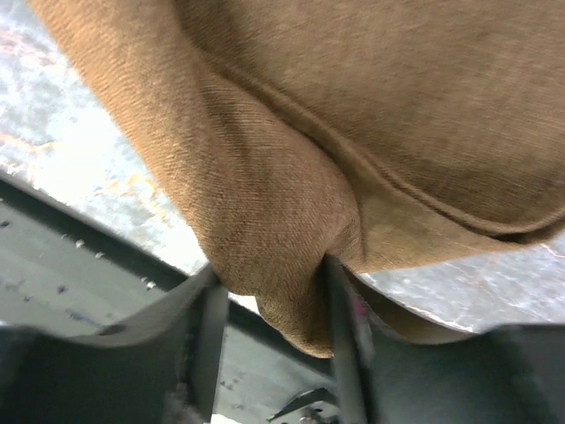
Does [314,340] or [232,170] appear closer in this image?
[232,170]

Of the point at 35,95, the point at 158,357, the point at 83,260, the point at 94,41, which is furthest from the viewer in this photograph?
the point at 83,260

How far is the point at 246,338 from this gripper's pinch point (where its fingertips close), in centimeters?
9.8

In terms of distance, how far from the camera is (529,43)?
10.7 cm

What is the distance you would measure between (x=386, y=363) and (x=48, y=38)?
0.147 meters

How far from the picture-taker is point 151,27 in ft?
0.298

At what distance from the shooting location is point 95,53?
9.3 centimetres

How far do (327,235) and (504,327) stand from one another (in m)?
0.086

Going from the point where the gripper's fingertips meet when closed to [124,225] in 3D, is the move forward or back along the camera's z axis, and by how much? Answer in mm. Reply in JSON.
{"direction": "forward", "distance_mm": 24}

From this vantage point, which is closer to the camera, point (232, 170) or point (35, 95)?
point (232, 170)

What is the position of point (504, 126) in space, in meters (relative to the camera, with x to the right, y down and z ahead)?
(0.081, -0.031, 0.123)

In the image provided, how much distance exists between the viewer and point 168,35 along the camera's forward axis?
0.093m

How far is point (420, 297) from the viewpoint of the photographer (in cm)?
18.3

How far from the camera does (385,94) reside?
121 millimetres

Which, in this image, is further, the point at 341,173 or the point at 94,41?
the point at 341,173

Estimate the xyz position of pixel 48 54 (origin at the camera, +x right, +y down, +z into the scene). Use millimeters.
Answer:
(-85, -58, 124)

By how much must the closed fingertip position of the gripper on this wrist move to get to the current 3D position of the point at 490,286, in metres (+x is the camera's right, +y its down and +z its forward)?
(0.108, 0.017, 0.024)

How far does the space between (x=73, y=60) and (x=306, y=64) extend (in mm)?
71

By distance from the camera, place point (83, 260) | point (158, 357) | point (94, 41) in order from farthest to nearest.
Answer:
point (83, 260)
point (94, 41)
point (158, 357)

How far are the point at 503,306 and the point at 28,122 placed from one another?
0.798 feet

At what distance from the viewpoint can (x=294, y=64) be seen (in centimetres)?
11.8

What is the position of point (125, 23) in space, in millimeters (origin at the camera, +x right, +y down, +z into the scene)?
(-40, -49, 89)

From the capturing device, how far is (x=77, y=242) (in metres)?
0.185

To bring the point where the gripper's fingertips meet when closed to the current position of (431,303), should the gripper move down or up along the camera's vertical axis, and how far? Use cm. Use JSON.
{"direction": "down", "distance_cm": 2.8}

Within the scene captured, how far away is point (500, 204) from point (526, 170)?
0.052 ft

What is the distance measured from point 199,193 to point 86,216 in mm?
102

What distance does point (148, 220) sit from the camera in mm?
170
